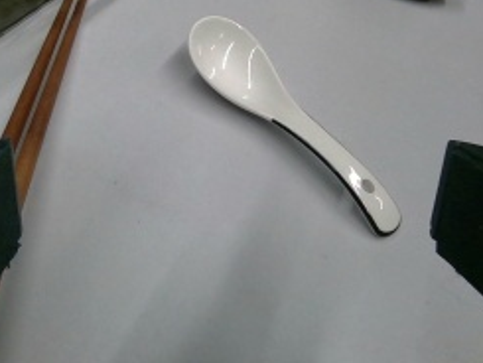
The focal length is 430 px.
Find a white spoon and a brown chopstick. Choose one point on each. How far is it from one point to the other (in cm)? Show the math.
White spoon: at (231, 62), depth ≈ 21.9 cm
Brown chopstick: at (26, 156), depth ≈ 17.1 cm
Offset in the image plane ≈ 9.8 cm
Depth offset = 21.9 - 17.1 = 4.8 cm
Distance = √(offset in the image plane² + depth offset²) = √(9.8² + 4.8²) = 10.9 cm
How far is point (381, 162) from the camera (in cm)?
20.6
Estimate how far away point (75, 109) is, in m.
0.205
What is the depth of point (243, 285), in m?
0.158
